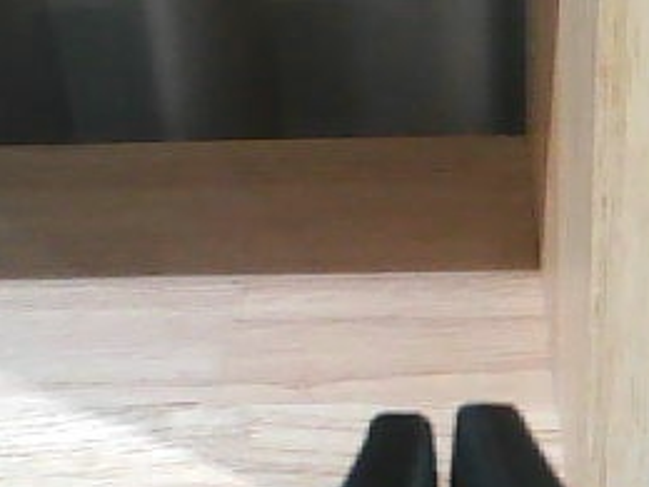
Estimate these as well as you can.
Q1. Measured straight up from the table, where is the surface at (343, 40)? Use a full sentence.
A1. The surface at (343, 40) is 22 millimeters above the table.

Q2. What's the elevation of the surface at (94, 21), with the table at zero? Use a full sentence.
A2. The surface at (94, 21) is 36 millimeters above the table.

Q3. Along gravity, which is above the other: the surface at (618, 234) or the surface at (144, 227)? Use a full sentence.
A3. The one that's higher is the surface at (618, 234).

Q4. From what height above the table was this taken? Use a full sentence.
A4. The lens's height over the table is 238 millimeters.

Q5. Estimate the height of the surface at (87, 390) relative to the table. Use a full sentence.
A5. Relative to the table, the height of the surface at (87, 390) is 0 millimeters.

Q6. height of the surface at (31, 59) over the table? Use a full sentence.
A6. Measured up from the table, the surface at (31, 59) is at 17 millimeters.

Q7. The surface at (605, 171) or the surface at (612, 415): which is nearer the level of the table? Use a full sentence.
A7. Of the surface at (605, 171) and the surface at (612, 415), the surface at (612, 415) is lower.

